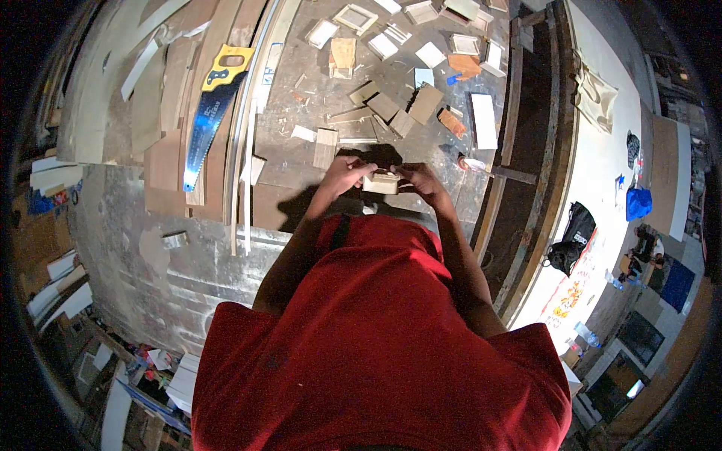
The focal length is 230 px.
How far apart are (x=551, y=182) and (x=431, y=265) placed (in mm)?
846

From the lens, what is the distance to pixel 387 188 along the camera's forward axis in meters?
0.526

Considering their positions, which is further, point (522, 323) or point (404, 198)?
point (522, 323)

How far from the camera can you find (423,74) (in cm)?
51.6

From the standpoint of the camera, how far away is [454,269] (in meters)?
0.425

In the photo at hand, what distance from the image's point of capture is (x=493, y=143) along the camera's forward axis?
57.4cm

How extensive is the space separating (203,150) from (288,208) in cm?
28.1

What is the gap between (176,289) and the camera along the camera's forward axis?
1159 millimetres

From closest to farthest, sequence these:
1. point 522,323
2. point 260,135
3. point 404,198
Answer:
point 260,135 → point 404,198 → point 522,323

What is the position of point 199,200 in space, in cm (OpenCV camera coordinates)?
(-42.9, -6.3, 48.9)

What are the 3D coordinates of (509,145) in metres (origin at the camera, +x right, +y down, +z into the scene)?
(0.852, -0.470, 1.136)

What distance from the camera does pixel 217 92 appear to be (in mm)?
410

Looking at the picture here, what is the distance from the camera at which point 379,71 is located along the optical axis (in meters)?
0.510

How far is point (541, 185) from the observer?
847mm

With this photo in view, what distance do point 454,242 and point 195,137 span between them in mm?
640

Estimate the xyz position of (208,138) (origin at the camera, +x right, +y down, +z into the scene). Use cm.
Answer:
(-38.7, -21.2, 44.6)

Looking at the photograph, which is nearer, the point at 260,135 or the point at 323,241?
the point at 323,241

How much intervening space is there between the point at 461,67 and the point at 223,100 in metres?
0.639

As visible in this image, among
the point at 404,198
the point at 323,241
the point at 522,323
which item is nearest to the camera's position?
the point at 323,241

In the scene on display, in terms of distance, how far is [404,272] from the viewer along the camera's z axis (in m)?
0.338

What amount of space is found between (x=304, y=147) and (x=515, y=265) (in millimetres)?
1064

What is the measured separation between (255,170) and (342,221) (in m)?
0.267
